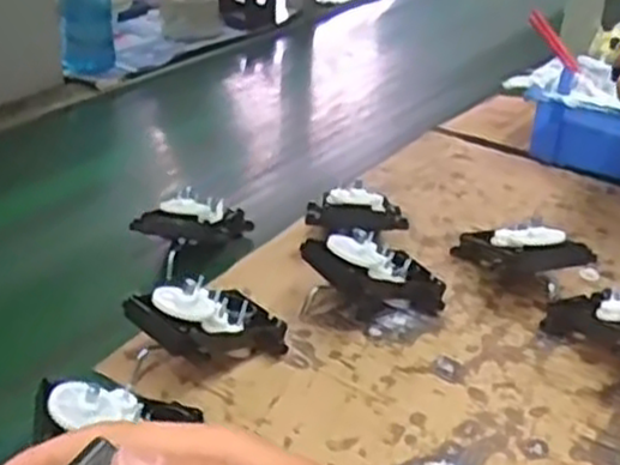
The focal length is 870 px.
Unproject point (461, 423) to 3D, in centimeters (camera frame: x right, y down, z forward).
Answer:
(9.7, 12.3, 56.3)

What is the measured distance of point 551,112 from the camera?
35.32 inches

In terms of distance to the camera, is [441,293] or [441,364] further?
[441,293]

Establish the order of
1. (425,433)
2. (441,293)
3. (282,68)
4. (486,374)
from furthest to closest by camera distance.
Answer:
(282,68) → (441,293) → (486,374) → (425,433)

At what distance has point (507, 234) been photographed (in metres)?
0.696

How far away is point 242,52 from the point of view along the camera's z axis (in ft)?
4.526

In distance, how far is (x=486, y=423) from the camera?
56.4cm

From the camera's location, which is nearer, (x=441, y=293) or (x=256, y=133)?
(x=441, y=293)

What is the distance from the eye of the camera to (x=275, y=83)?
143.0cm

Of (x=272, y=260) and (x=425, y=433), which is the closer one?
(x=425, y=433)

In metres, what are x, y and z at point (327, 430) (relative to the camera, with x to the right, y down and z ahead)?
(0.011, 0.125, 0.549)

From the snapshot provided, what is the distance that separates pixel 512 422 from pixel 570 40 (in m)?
0.849

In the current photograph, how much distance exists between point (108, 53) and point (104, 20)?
4.6 cm

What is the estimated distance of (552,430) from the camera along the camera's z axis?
56.0 centimetres

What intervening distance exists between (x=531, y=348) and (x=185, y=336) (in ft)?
0.840

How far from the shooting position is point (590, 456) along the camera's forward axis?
0.543 m

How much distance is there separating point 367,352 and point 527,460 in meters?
0.136

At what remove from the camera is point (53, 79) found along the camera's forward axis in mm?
1145

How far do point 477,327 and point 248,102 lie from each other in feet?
2.845

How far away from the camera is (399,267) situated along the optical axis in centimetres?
67.3

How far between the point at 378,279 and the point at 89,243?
258mm

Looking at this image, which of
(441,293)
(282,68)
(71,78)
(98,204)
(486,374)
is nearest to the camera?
(486,374)

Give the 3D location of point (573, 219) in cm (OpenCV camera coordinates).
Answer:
(24.5, -1.2, 82.0)
